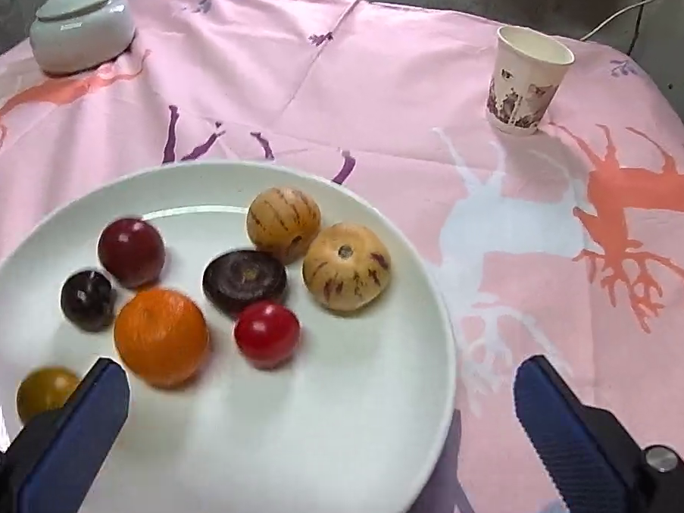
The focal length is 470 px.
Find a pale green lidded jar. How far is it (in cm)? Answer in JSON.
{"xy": [82, 29], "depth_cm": 44.7}
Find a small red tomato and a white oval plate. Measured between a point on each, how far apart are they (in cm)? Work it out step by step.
Small red tomato: at (267, 334), depth: about 20.9 cm
White oval plate: at (331, 493), depth: about 17.6 cm
Difference in the image plane: about 7.1 cm
Depth difference = 20.9 - 17.6 = 3.3 cm
Total distance = sqrt(difference in the image plane^2 + depth difference^2) = sqrt(7.1^2 + 3.3^2) = 7.8 cm
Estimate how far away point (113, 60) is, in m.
0.50
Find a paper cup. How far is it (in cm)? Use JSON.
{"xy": [529, 89], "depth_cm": 35.2}
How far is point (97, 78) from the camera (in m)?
0.45
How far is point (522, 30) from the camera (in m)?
0.37
